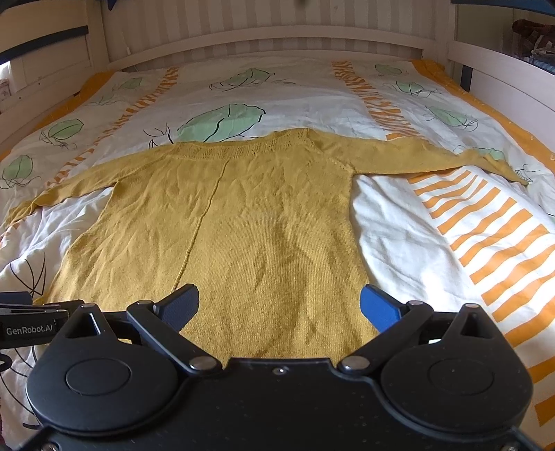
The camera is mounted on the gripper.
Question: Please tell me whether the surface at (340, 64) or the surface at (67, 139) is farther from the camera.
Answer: the surface at (340, 64)

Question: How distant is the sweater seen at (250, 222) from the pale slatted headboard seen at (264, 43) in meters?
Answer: 1.223 meters

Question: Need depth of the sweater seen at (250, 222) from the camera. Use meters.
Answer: 0.303 meters

